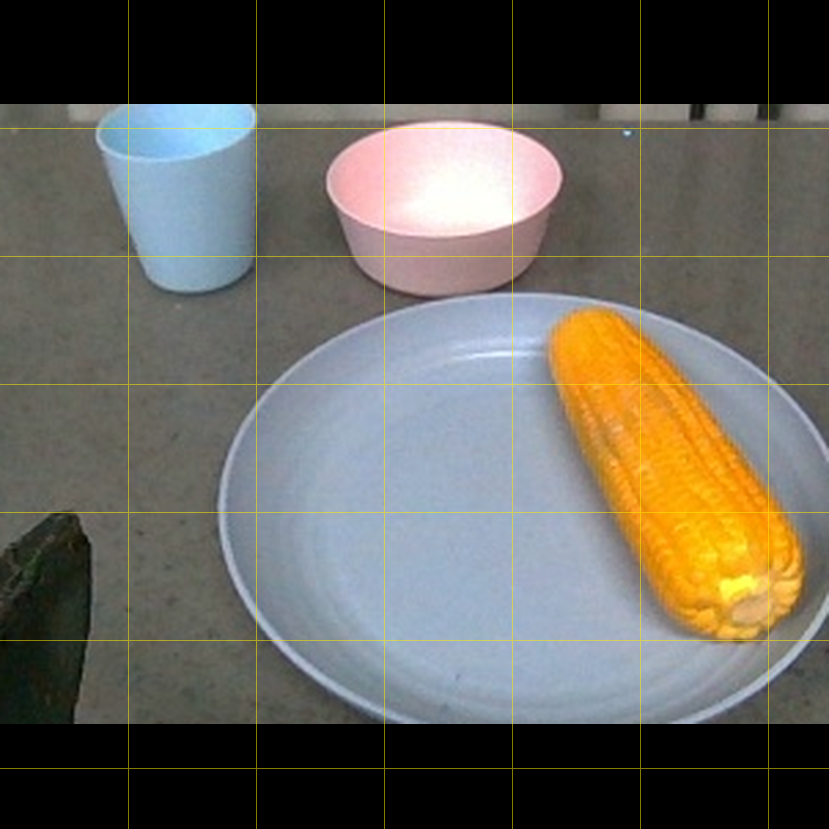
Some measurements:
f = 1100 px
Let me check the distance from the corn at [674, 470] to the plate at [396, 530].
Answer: 10.6 centimetres.
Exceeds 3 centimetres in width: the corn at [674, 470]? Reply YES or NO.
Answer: YES.
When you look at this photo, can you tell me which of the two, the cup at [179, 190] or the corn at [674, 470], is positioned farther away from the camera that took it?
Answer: The cup.
